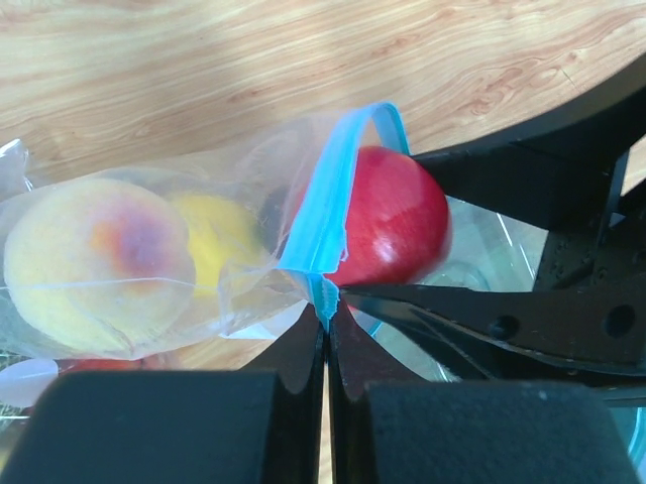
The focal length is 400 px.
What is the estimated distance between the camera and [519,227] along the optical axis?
1.371ft

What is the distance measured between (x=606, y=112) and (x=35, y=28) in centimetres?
32.5

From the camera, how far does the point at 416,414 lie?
0.102 ft

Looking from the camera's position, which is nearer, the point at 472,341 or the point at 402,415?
the point at 402,415

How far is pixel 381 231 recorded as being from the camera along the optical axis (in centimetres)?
16.1

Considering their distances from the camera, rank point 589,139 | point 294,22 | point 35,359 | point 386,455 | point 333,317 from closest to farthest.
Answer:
point 386,455, point 333,317, point 589,139, point 35,359, point 294,22

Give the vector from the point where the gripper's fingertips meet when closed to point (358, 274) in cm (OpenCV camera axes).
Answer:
(1.3, -0.8, 1.7)

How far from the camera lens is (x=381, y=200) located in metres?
0.164

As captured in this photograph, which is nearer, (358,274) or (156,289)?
(358,274)

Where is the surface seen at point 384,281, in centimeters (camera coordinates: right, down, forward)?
(2.3, 1.6, 16.7)

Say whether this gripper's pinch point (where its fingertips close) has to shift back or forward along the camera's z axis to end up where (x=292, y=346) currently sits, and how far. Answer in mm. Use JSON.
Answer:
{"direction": "back", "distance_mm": 59}

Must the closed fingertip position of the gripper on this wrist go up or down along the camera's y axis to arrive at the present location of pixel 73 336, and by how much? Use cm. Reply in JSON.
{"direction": "down", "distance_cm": 3.6}

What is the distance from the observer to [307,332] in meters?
0.100

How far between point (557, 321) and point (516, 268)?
1.144 ft

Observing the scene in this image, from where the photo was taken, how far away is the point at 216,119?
0.299 m

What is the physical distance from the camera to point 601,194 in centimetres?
15.3

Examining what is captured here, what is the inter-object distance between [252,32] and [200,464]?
0.335 m

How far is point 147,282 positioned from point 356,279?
0.518 ft

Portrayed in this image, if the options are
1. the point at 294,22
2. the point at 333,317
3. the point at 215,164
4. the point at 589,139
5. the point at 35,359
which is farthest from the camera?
the point at 294,22

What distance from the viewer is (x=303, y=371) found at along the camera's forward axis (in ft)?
0.247

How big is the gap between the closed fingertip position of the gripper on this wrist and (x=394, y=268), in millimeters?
34

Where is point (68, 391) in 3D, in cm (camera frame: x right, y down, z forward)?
(-2.2, 1.2, 3.2)

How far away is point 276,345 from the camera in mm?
92

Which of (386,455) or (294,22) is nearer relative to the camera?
(386,455)

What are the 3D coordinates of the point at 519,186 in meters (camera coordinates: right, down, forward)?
(0.086, -0.027, 0.178)

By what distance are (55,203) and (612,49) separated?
0.586 m

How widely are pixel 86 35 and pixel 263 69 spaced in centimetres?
12.2
